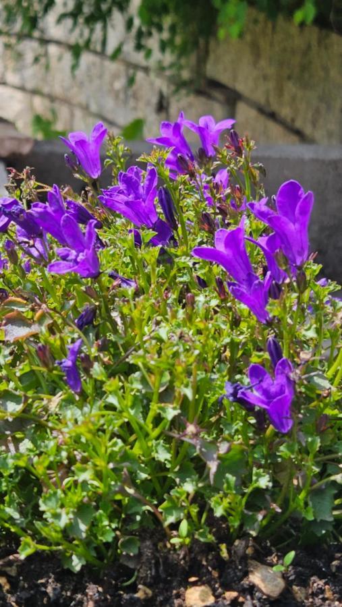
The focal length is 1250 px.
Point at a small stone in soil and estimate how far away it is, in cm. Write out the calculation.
Location: (266, 579)
Opposite edges: (248, 563), (281, 592)
Apparent size = √((281 - 248)² + (592 - 563)²) = 44 px
Actual size ≈ 1.6 cm
Depth = focal length · actual size / apparent size = 1250 · 1.6 / 44 = 45.5 cm
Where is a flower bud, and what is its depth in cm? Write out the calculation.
Location: (167, 207)
Opposite edges: (161, 187), (174, 229)
Apparent size = √((174 - 161)² + (229 - 187)²) = 44 px
Actual size ≈ 1.8 cm
Depth = focal length · actual size / apparent size = 1250 · 1.8 / 44 = 51.1 cm
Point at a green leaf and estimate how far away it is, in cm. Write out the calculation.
Location: (323, 502)
Opposite edges: (321, 520), (328, 483)
Apparent size = √((328 - 321)² + (520 - 483)²) = 38 px
Actual size ≈ 1.4 cm
Depth = focal length · actual size / apparent size = 1250 · 1.4 / 38 = 46.1 cm
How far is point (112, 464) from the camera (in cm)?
44.6
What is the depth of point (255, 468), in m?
0.467
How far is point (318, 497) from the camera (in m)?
0.464
